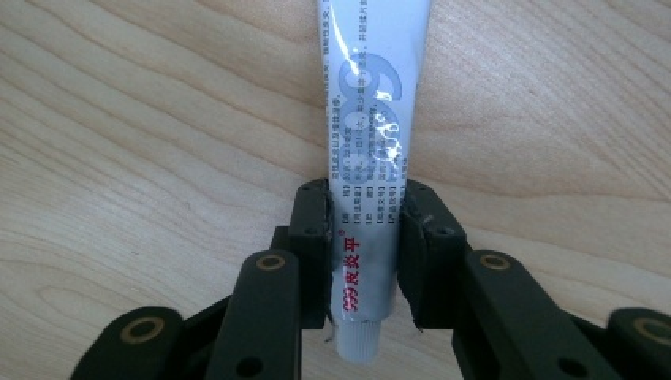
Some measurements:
- Need depth of the spot at pixel [35, 73] from the camera.
- 3.8 inches
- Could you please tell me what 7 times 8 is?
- It's 56.
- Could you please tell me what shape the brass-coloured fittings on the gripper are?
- The brass-coloured fittings are round, like rings.
- Next: the table at pixel [119, 119] or the tube at pixel [367, 119], which is closer to the camera?
- the tube
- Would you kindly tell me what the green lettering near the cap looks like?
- The lettering near the cap is red, not green.
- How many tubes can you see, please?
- There is one tube.
